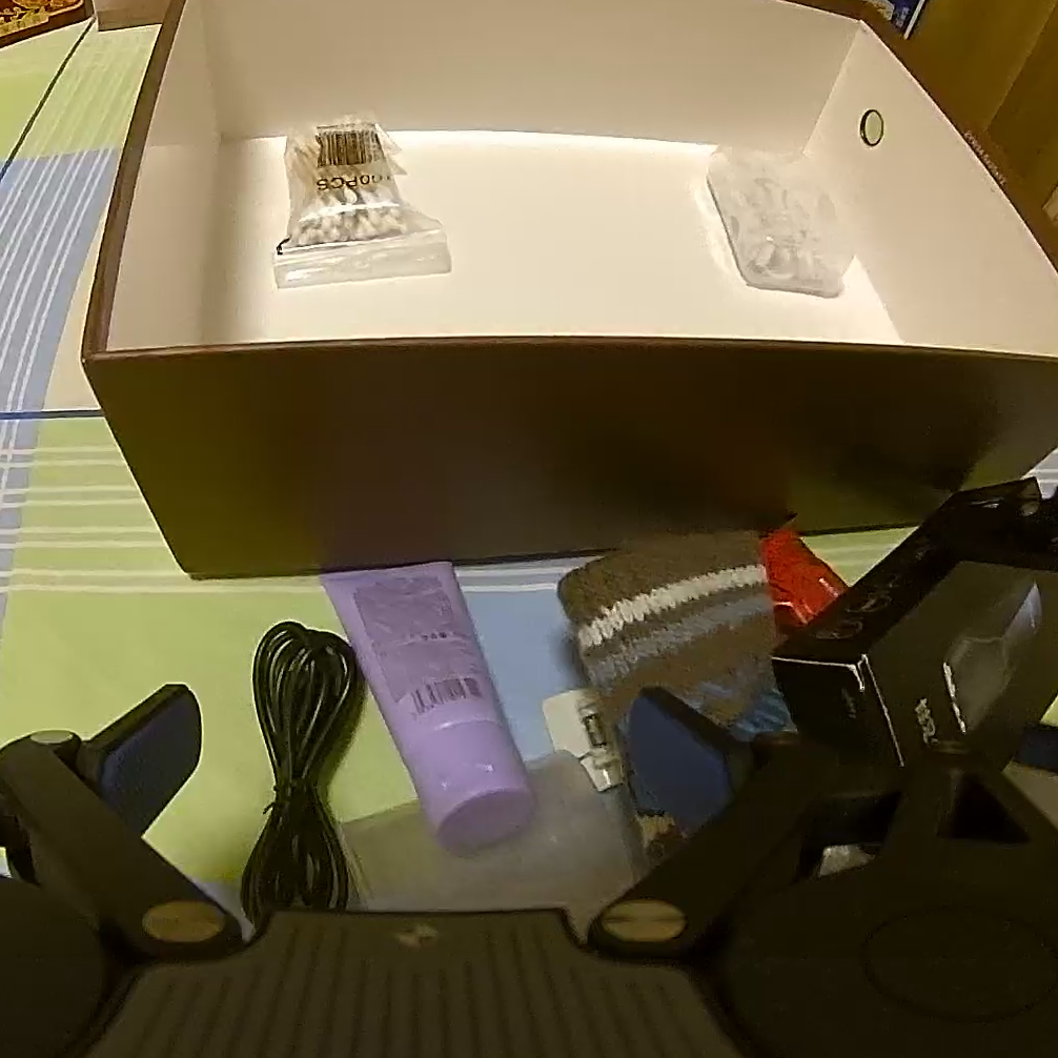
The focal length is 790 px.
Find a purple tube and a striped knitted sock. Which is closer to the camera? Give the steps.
Purple tube: pixel (409, 629), depth ≈ 23.2 cm
Striped knitted sock: pixel (677, 615), depth ≈ 20.1 cm
Comparison: 20.1 < 23.2
Answer: striped knitted sock
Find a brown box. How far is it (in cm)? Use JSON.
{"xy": [595, 387], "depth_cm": 18.1}
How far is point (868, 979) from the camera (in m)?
0.046
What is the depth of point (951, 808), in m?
0.073
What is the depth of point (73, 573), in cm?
25.9
